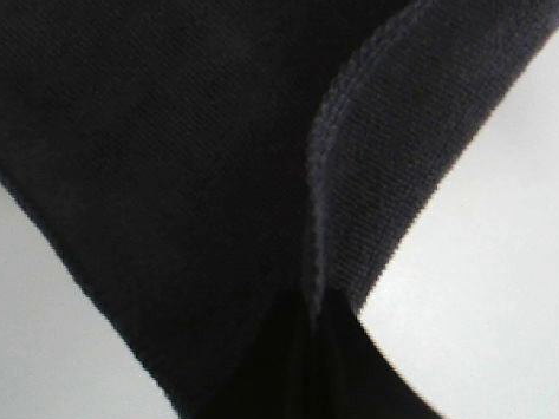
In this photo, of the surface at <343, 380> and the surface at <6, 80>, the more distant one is the surface at <6, 80>.
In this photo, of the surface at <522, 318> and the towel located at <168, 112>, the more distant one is the surface at <522, 318>.
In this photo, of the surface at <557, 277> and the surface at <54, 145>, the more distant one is the surface at <557, 277>.
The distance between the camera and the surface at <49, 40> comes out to 13.6 cm.
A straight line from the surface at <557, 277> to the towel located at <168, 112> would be 14.1 cm long.
